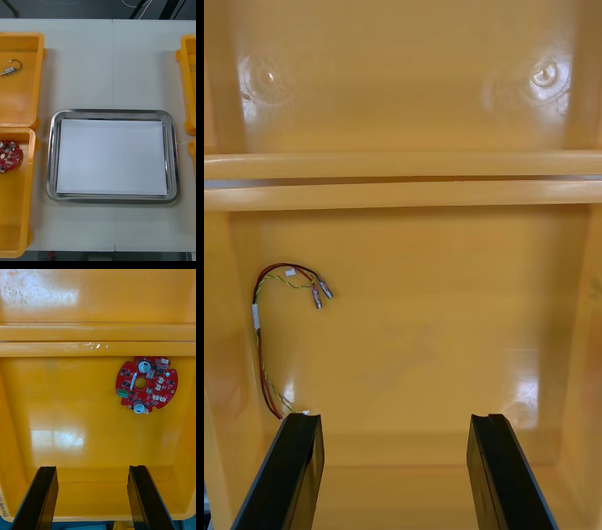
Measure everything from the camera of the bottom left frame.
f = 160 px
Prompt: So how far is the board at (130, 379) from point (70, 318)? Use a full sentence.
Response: The real-world distance between the board at (130, 379) and point (70, 318) is approximately 0.121 m.

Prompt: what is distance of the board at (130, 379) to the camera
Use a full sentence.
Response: Relative to the camera, the board at (130, 379) sits at a depth of 0.244 m.

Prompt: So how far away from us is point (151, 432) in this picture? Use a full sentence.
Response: The distance between the camera and point (151, 432) comes out to 0.291 m.

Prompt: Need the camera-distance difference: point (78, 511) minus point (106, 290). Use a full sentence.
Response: How much farther point (78, 511) is than point (106, 290) from the camera: 0.078 m.

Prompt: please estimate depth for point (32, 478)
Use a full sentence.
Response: Point (32, 478) has a depth from the camera of 0.334 m.

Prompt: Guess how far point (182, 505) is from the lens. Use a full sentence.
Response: The depth at point (182, 505) is 0.295 m.

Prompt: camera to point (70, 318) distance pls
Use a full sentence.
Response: The picture puts point (70, 318) at a depth of 0.217 m.

